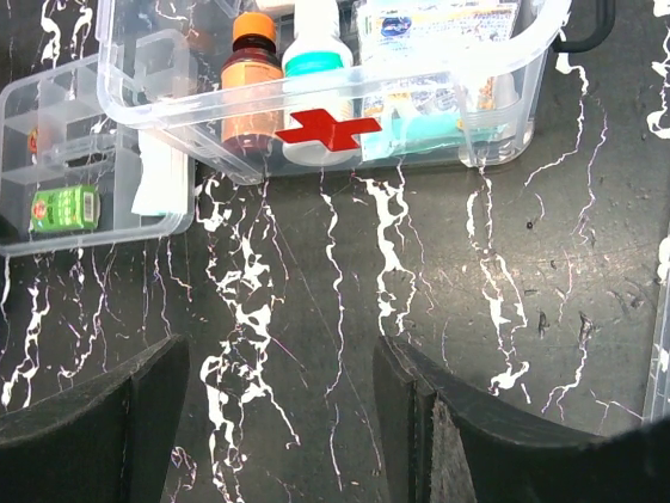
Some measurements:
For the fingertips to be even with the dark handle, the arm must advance 19.5 centimeters.
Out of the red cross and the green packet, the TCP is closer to the red cross.
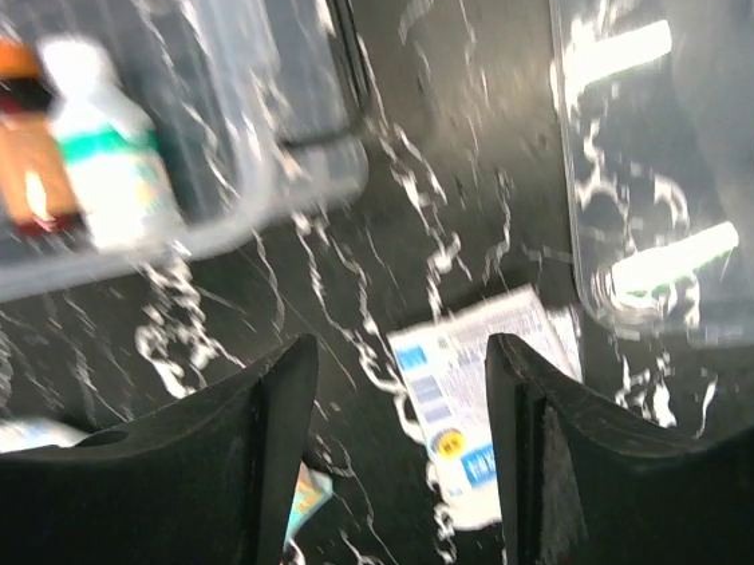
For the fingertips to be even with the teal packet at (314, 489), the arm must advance 2.4 centimeters.
